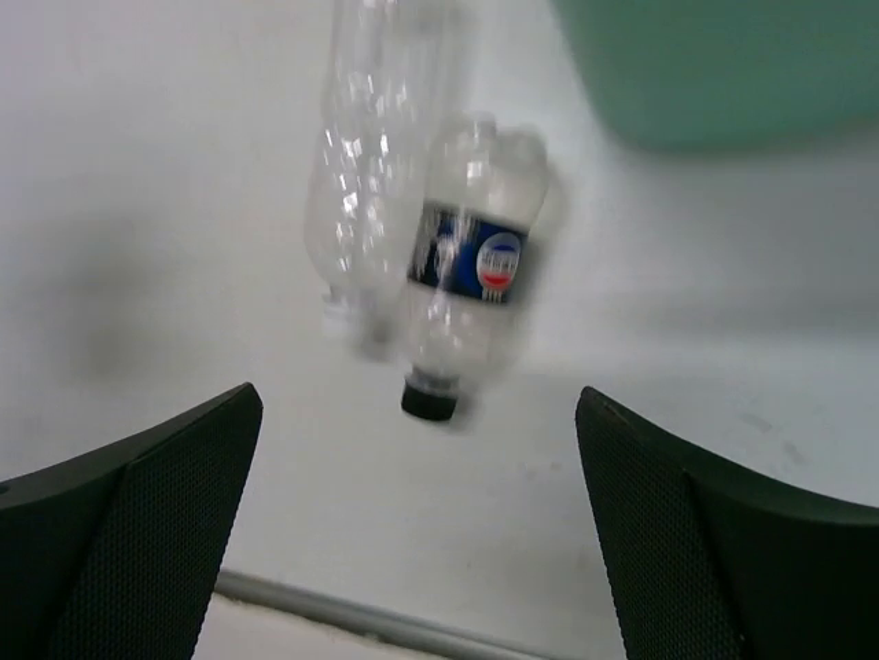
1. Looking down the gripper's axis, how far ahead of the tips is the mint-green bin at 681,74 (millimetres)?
108
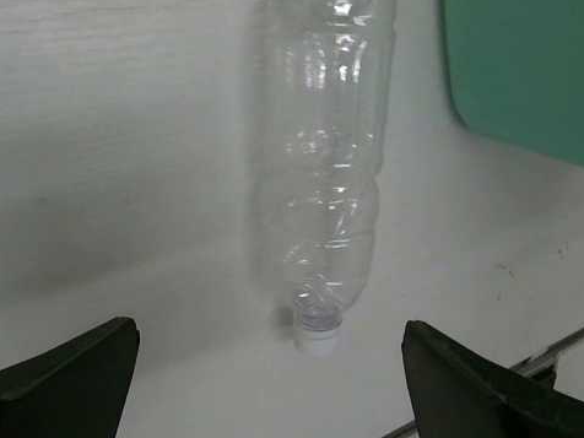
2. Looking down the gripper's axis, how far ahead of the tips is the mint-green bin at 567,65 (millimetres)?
144
